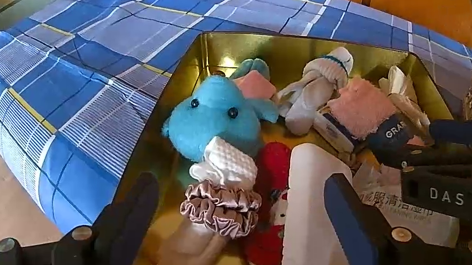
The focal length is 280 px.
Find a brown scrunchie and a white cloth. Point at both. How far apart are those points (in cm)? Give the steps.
Brown scrunchie: at (228, 212), depth: about 16.8 cm
White cloth: at (225, 166), depth: about 18.8 cm
Gap in the image plane: about 2.6 cm
Depth gap = 18.8 - 16.8 = 2.0 cm
Total distance = sqrt(gap in the image plane^2 + depth gap^2) = sqrt(2.6^2 + 2.0^2) = 3.3 cm
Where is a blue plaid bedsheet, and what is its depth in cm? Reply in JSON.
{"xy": [64, 91], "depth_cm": 32.0}
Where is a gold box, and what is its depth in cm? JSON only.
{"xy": [215, 51], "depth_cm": 34.7}
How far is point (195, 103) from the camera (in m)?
0.221
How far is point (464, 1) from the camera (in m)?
0.419
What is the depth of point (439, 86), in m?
0.338
